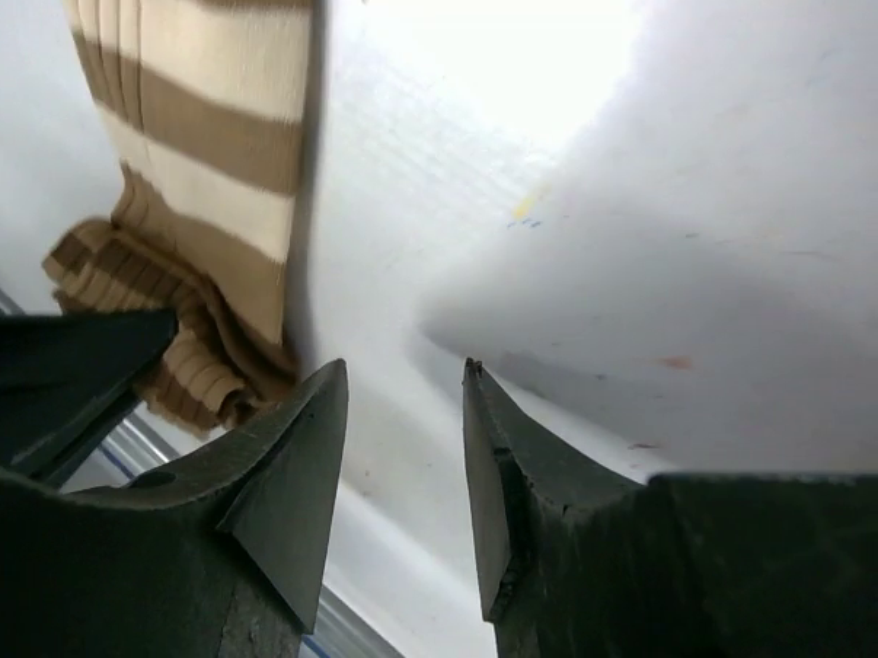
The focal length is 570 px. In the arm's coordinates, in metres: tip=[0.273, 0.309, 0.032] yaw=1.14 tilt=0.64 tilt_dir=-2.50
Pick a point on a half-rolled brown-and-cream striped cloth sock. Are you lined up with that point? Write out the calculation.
Half-rolled brown-and-cream striped cloth sock: at (194, 45)
Going straight down, the gripper lands at: (441, 340)
Gap right in the image ≈ -0.063 m
Gap up in the image ≈ 0.075 m
Image right, in the arm's axes = (cos(yaw), sin(yaw)) = (cos(1.14), sin(1.14)) = (0.418, 0.909)
Image up, in the arm's axes = (-sin(yaw), cos(yaw)) = (-0.909, 0.418)
Move = gap right × image right + gap up × image up = -0.063 × (0.418, 0.909) + 0.075 × (-0.909, 0.418) = (-0.095, -0.026) m
Target = tip + move = (0.273, 0.309) + (-0.095, -0.026) = (0.178, 0.283) m
Length of the move = √((-0.095)² + (-0.026)²) = 0.098 m
Lined up (within 0.02 m)? 0.098 ≥ 0.02, so no
